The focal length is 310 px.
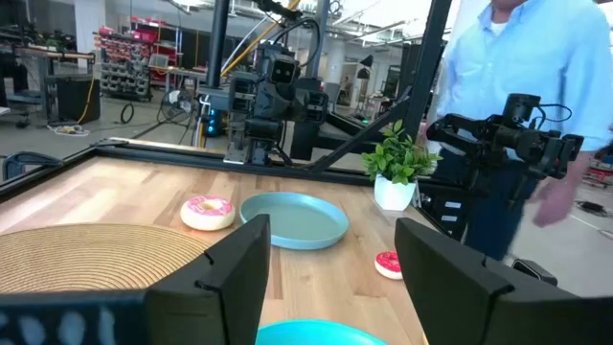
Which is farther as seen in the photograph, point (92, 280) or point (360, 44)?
point (360, 44)

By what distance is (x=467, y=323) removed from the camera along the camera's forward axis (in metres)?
0.069

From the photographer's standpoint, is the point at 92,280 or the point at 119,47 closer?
the point at 92,280

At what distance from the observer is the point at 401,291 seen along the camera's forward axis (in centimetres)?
38.8

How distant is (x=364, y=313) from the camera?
34.1 cm

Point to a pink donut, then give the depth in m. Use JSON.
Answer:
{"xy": [208, 211], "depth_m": 0.426}

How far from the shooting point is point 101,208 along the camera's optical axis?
0.450 meters

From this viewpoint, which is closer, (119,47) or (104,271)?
(104,271)

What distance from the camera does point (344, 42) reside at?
368.4 cm

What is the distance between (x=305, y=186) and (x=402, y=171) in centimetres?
20.8

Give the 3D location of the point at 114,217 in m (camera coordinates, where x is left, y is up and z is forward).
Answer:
(0.274, -0.058, 0.432)

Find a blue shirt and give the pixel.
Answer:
[537,59]

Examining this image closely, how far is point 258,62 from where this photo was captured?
1.721 ft

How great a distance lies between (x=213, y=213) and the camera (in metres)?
0.422

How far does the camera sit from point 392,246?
0.494 m

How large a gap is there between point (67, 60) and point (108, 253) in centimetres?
403.4

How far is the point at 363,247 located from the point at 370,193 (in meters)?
0.245

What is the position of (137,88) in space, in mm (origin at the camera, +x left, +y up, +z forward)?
(2199, 1116, 3942)

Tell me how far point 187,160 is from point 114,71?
4.053 metres
